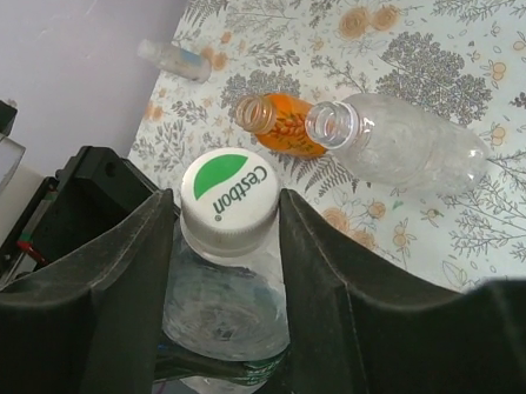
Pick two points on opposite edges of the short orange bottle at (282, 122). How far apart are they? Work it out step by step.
Physical span ≈ 6.2 cm
Edge pixels: (276, 151), (289, 95)
Apparent span = √((289 - 276)² + (151 - 95)²) = 57 px
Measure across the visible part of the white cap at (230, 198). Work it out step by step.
Physical span ≈ 3.6 cm
Edge pixels: (230, 148), (230, 256)
Apparent span = 256 - 148 = 108 px
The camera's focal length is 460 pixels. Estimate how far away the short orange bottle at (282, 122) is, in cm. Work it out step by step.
Distance = focal length · physical span / apparent span = 460 · 6.2 / 57 = 50.0 cm
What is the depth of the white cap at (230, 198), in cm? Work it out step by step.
Distance = focal length · physical span / apparent span = 460 · 3.6 / 108 = 15.3 cm
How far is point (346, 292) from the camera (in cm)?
7.0
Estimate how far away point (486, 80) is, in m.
0.420
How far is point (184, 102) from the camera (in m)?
0.772
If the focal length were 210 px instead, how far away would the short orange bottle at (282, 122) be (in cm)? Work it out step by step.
Distance = focal length · physical span / apparent span = 210 · 6.2 / 57 = 22.8 cm
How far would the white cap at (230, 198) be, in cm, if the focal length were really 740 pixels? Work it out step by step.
Distance = focal length · physical span / apparent span = 740 · 3.6 / 108 = 24.7 cm
